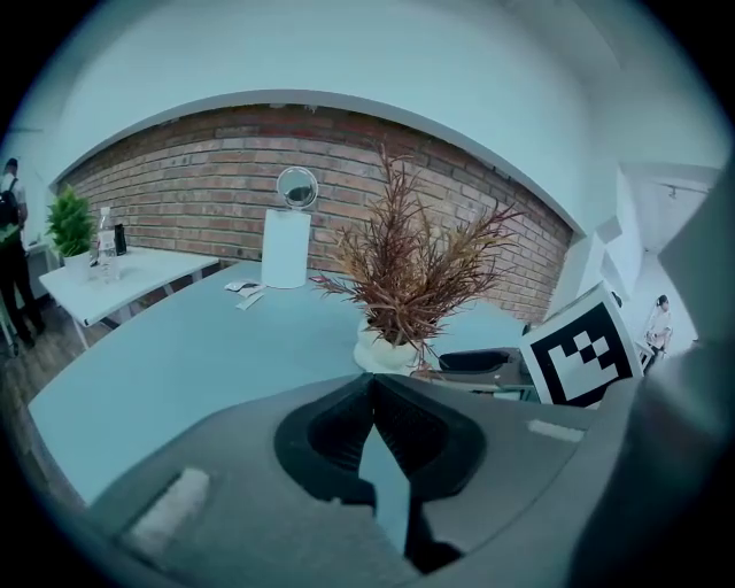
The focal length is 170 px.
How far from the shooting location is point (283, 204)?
1.982 feet

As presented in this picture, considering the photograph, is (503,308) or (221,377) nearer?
(221,377)

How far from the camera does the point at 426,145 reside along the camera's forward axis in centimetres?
58.6

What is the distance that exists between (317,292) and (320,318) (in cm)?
14.6

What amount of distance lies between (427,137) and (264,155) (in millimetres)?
676

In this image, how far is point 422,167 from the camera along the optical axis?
0.620 m

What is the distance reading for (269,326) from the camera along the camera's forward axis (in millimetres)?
299

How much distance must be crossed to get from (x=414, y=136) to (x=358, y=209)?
0.403 metres

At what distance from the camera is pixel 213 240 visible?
59.8cm

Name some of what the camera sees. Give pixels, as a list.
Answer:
- potted plant (408,283)

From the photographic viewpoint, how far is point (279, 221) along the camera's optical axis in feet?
1.349

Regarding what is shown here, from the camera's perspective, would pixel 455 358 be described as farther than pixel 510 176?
No

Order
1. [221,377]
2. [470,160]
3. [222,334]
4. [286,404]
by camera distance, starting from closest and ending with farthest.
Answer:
1. [286,404]
2. [221,377]
3. [222,334]
4. [470,160]

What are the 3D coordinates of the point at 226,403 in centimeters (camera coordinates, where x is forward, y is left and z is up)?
(14.5, 16.4, -12.9)

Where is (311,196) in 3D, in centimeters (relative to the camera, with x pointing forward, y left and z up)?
(49.3, 18.1, 29.9)

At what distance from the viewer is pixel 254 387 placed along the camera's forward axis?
7.01 inches

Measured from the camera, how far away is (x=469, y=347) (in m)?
0.370

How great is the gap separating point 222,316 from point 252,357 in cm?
14.3
